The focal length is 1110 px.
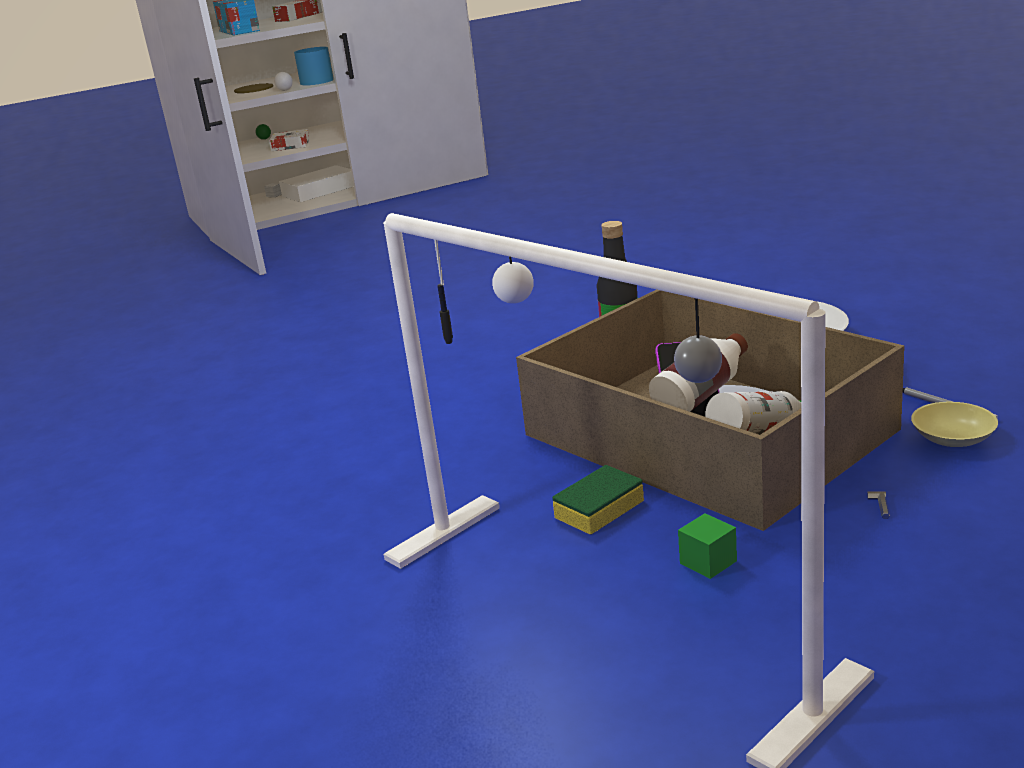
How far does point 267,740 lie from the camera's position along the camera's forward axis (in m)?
1.049

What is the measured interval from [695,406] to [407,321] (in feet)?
1.354

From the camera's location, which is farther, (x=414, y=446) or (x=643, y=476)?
(x=414, y=446)

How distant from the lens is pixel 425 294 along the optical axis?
2.111 m

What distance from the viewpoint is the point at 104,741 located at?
1074 millimetres

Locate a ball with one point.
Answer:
[513,282]

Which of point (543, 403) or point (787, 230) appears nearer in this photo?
point (543, 403)

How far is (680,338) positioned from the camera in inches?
65.69

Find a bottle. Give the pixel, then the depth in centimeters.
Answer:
(752, 409), 132.2 centimeters

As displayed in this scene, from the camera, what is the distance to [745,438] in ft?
4.052

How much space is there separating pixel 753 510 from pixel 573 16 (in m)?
4.668

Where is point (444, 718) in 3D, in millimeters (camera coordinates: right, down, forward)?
(-64, 317, 1049)

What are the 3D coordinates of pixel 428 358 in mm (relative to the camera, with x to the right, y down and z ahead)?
(-138, -42, 1831)

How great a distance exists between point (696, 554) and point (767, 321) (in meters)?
0.454

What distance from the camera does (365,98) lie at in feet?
8.685

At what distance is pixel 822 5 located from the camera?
15.992 feet

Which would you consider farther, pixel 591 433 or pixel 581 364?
pixel 581 364

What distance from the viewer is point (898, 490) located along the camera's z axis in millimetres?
1312

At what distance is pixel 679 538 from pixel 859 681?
263 millimetres
